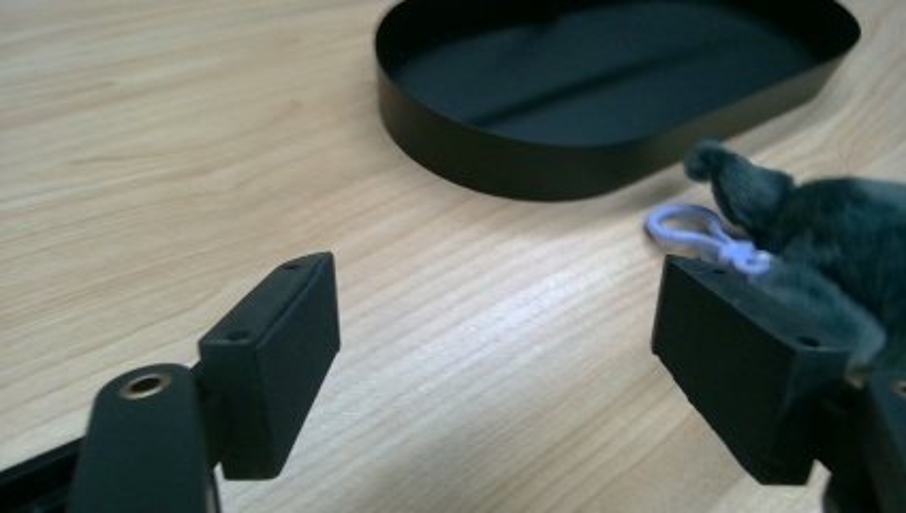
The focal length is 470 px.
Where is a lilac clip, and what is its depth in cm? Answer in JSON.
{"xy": [727, 251], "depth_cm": 16.3}
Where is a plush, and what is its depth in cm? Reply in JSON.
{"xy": [828, 223], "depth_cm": 14.2}
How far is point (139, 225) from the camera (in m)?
0.178
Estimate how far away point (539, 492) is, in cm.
12.8
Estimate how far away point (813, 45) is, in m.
0.296
